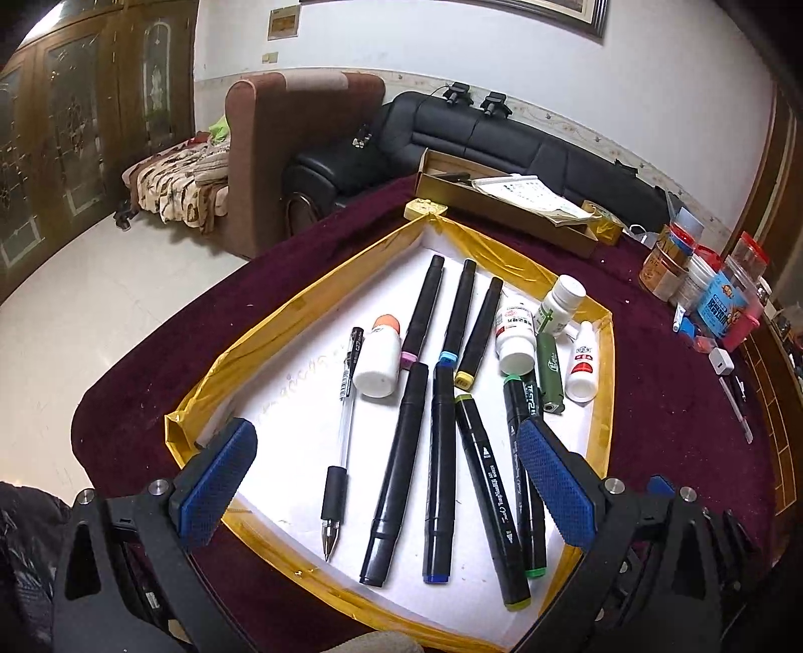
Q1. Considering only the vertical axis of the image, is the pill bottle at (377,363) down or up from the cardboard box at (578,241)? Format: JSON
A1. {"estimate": "down"}

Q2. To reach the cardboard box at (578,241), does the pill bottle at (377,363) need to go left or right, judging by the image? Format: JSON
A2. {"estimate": "right"}

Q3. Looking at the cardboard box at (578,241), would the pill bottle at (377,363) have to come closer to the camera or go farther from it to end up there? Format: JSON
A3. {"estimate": "farther"}

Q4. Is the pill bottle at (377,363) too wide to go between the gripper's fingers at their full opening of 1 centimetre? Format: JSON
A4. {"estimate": true}

